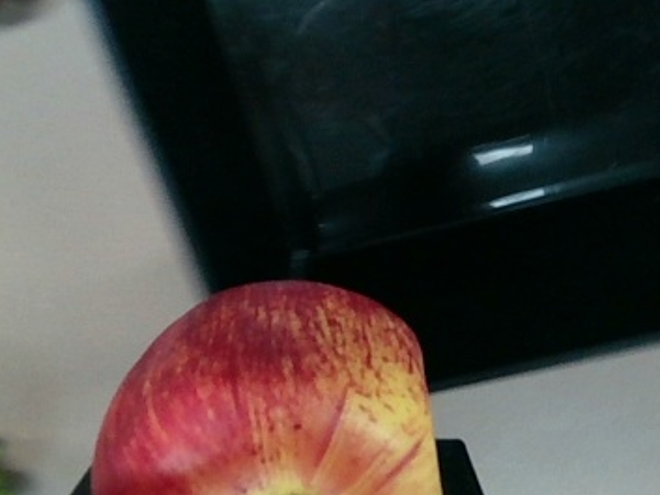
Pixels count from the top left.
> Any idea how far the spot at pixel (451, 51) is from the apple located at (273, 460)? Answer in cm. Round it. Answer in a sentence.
I'd say 21 cm.
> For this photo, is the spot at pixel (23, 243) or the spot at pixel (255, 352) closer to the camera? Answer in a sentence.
The spot at pixel (255, 352) is in front.
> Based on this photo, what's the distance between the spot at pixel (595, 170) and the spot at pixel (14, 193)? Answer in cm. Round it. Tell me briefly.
approx 26 cm
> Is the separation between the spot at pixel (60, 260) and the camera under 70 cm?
yes
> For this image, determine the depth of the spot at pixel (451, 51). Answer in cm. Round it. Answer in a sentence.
Its depth is about 29 cm.
